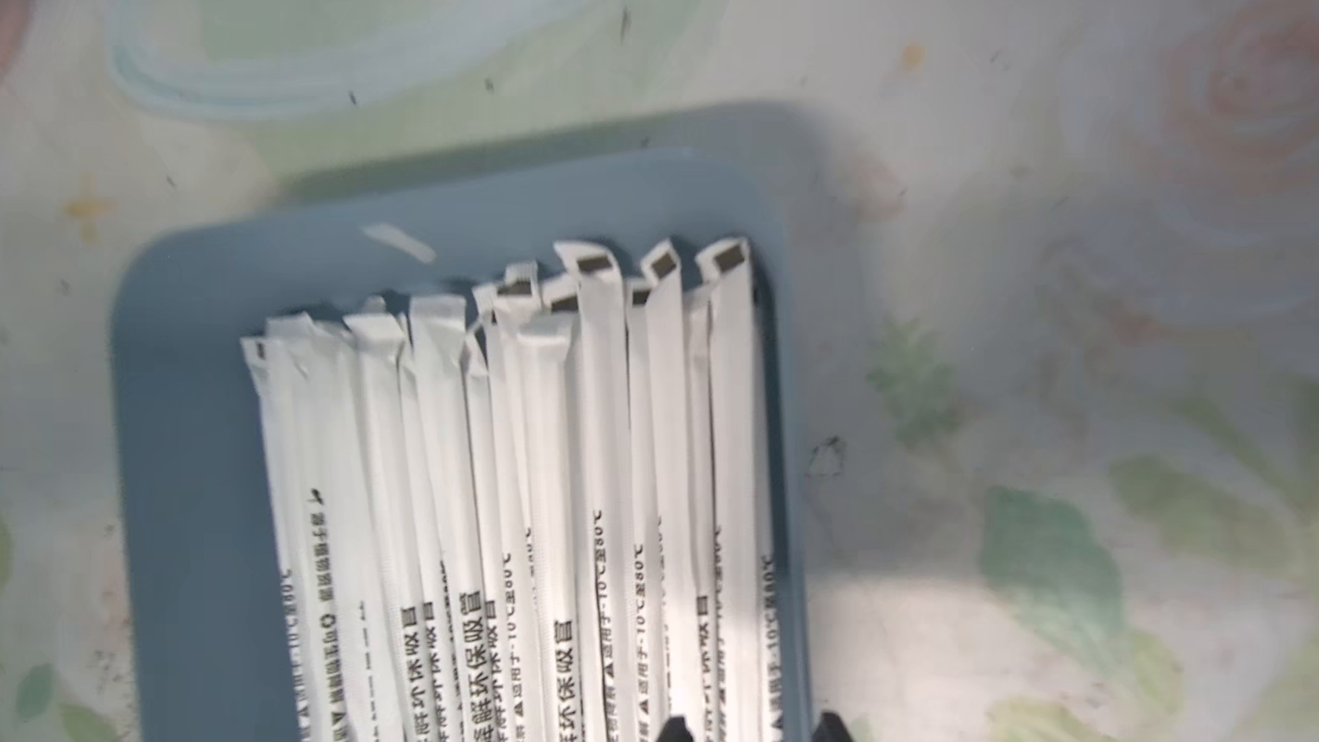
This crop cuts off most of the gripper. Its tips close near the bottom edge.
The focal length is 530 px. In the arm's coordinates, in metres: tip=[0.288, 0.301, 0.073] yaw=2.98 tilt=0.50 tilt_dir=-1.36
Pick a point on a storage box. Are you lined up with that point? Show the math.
Storage box: at (199, 450)
Spot straight below the gripper: (777, 627)
Error right in the image ≈ -0.169 m
Error up in the image ≈ 0.045 m
Image right, in the arm's axes = (cos(yaw), sin(yaw)) = (cos(2.98), sin(2.98)) = (-0.987, 0.161)
Image up, in the arm's axes = (-sin(yaw), cos(yaw)) = (-0.161, -0.987)
Move = error right · image right + error up · image up = -0.169 · (-0.987, 0.161) + 0.045 · (-0.161, -0.987) = (0.160, -0.072) m
Target = tip + move = (0.288, 0.301) + (0.160, -0.072) = (0.448, 0.229) m
Length of the move = √(0.160² + (-0.072)²) = 0.175 m
Lined up (within 0.02 m)? 0.175 ≥ 0.02, so no
